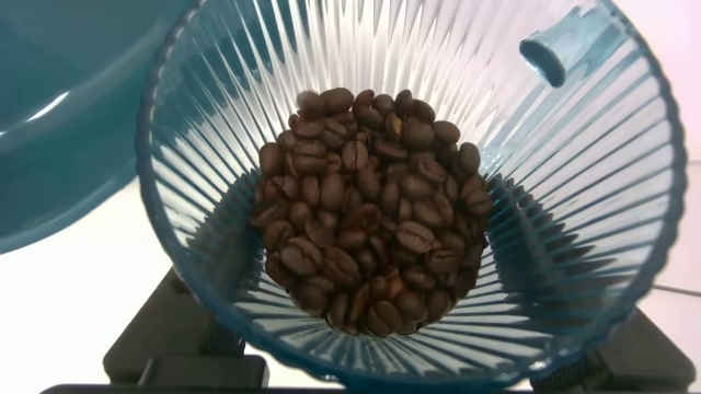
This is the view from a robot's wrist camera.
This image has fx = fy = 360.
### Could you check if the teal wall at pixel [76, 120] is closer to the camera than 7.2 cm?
Nope.

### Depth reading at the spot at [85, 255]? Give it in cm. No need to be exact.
About 19 cm.

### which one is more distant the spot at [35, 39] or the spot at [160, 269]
The spot at [160, 269].

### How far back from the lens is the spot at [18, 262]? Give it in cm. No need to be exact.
About 17 cm.

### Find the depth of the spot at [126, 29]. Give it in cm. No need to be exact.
About 19 cm.

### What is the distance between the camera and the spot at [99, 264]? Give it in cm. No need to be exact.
About 19 cm.

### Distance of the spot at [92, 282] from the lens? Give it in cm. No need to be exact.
About 19 cm.

